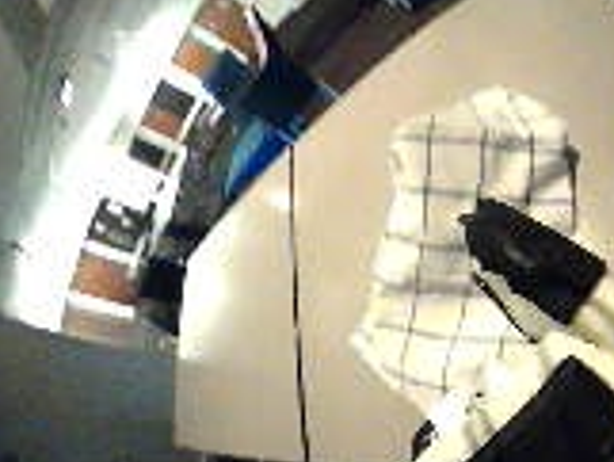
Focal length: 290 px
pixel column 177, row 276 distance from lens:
270.6 cm
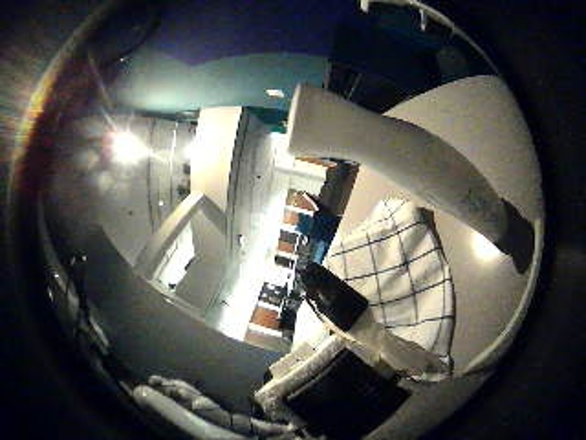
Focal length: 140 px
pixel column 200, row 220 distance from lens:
365.0 cm
